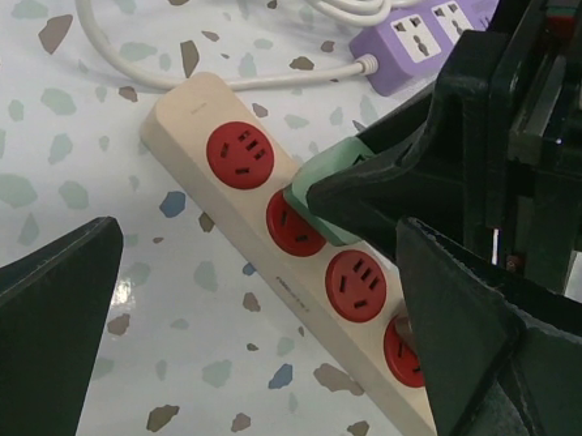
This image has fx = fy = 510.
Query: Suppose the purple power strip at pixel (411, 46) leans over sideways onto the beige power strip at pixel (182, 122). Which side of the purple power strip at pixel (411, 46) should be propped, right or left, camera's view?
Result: Left.
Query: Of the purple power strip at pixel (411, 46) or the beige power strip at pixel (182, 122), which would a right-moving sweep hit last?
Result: The purple power strip.
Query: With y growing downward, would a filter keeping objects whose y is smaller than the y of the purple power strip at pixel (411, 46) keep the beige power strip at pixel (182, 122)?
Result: No.
